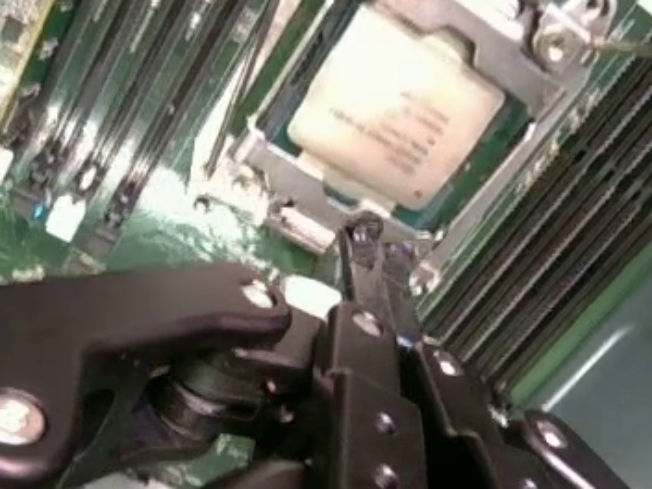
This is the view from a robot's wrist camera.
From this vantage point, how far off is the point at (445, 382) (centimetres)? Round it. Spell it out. twelve centimetres
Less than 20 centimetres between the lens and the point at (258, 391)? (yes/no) yes
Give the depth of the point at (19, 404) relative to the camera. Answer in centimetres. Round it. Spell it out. seven centimetres
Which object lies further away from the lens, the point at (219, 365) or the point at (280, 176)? the point at (280, 176)
